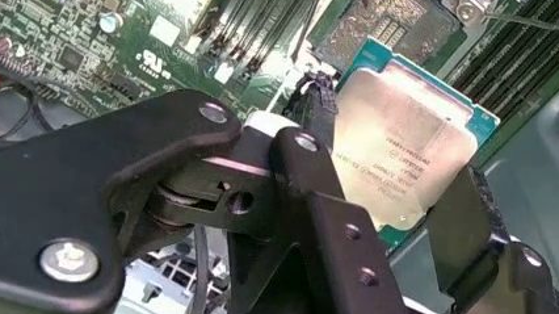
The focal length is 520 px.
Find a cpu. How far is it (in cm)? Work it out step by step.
Location: (410, 138)
Endpoints: (337, 94), (447, 186)
Apparent span = sqrt((447 - 337)**2 + (186 - 94)**2) = 143 px
Actual span ~ 4.4 cm
Distance from the camera = focal length * actual span / apparent span = 520 * 4.4 / 143 = 16.0 cm
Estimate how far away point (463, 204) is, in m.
0.148
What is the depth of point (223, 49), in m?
0.270
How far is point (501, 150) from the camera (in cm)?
29.7
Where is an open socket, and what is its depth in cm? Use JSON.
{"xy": [387, 19], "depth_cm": 26.3}
